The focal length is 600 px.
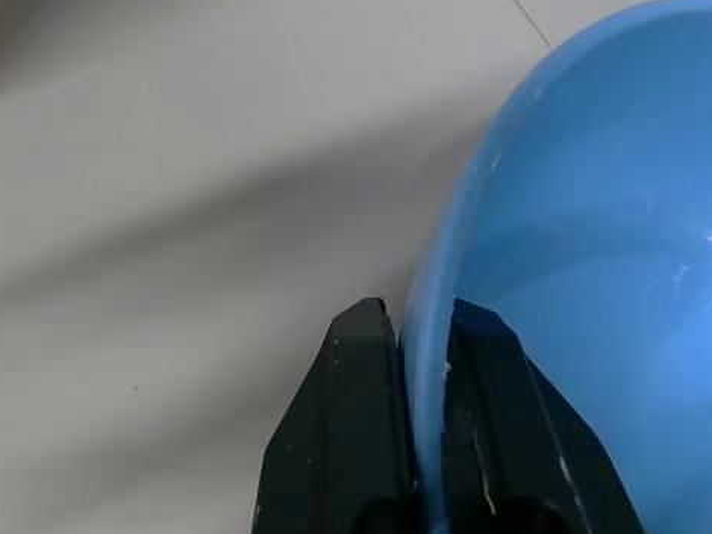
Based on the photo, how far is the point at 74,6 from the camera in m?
0.14

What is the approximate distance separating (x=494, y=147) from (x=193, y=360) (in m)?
0.08

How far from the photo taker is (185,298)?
0.418ft

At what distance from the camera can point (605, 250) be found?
13.1 centimetres

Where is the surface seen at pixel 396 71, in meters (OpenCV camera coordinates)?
(0.011, -0.053, 0.161)

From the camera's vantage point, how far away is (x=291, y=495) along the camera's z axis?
0.06 metres

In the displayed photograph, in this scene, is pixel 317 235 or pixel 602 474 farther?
pixel 317 235

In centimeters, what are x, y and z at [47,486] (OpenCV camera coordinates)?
(-5.7, 4.1, 11.0)

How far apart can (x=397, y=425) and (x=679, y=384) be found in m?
0.10

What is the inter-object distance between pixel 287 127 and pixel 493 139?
0.265ft

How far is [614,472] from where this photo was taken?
64 mm

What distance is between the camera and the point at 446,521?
64 mm

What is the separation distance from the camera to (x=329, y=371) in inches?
2.77

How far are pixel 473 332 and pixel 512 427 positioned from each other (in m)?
0.01

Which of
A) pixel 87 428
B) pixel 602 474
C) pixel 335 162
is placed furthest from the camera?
pixel 335 162

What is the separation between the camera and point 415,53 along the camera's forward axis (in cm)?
16.5

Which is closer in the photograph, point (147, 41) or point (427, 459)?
point (427, 459)

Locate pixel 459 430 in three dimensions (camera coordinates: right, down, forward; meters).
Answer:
(0.012, 0.018, 0.067)

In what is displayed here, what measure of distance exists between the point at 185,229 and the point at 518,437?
0.09 meters

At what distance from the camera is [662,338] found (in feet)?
0.44

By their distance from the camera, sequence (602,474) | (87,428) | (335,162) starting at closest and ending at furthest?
(602,474) < (87,428) < (335,162)

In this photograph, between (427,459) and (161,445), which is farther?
(161,445)

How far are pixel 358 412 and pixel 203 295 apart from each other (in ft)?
0.23
